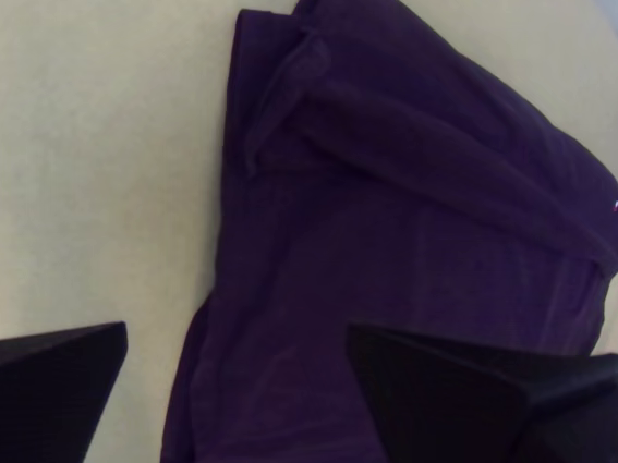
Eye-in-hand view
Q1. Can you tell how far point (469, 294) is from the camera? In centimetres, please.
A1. 28.5 cm.

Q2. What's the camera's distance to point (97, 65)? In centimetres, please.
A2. 15.9 cm.

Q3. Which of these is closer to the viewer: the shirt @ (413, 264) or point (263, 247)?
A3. Point (263, 247).

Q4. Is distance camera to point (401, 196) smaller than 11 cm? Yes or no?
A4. No.

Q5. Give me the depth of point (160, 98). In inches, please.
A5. 6.9 in.

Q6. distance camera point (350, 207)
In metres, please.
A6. 0.229 m.

